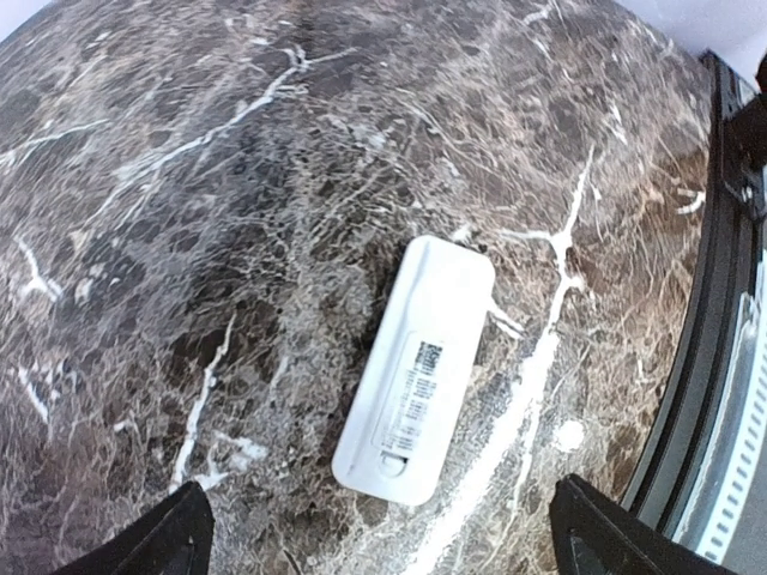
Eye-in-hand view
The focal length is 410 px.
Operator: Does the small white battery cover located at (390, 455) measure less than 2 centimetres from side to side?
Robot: No
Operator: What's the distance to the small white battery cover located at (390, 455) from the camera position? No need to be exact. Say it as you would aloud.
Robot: Seventeen centimetres
